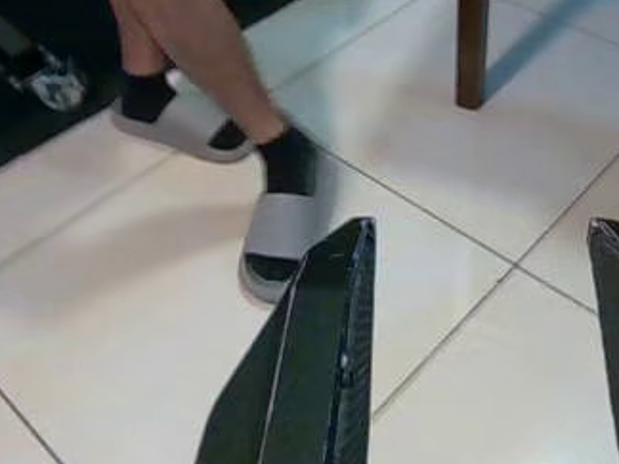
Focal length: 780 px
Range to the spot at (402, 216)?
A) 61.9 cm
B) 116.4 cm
B
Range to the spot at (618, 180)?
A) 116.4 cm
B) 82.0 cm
A
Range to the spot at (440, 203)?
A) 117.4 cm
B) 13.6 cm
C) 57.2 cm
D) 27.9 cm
A
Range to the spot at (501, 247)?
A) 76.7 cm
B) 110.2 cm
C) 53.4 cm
B
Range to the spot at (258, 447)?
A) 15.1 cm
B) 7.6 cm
B
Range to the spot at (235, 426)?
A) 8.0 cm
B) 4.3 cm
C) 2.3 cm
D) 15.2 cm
A
